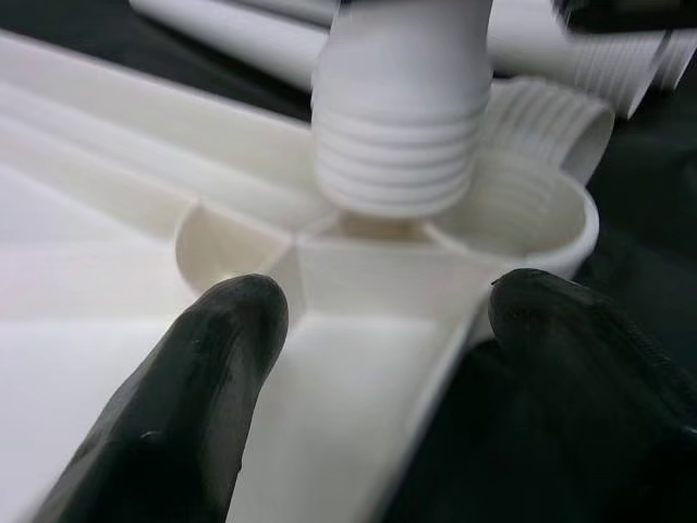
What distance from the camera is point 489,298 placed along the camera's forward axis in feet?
0.332

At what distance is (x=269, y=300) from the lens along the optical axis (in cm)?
8.9

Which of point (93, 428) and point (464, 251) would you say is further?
point (464, 251)

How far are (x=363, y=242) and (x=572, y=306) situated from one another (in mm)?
72

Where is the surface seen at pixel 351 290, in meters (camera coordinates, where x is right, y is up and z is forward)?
(-0.001, -0.009, 0.140)

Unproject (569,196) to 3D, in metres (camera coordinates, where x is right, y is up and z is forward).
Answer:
(0.069, 0.021, 0.141)

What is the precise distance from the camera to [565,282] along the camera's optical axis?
80 millimetres

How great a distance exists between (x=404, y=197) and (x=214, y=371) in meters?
0.081

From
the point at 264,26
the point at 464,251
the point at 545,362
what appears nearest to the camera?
the point at 545,362

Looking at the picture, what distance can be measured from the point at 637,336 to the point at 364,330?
8.4 cm

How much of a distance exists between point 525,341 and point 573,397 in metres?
0.015

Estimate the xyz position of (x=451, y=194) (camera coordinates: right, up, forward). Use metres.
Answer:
(0.030, 0.020, 0.135)

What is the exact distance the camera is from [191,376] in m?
0.061

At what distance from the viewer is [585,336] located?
0.236 feet

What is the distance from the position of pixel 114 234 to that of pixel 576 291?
0.168 meters

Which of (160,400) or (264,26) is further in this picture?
(264,26)

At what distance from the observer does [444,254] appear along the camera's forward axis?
129 mm

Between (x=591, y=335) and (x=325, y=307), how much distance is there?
88 millimetres

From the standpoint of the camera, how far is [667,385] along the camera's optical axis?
0.194ft

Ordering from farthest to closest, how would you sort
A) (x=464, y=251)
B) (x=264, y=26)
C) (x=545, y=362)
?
(x=264, y=26) → (x=464, y=251) → (x=545, y=362)

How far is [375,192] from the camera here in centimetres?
12.6

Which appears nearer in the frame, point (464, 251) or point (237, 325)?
point (237, 325)

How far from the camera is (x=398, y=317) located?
135 millimetres
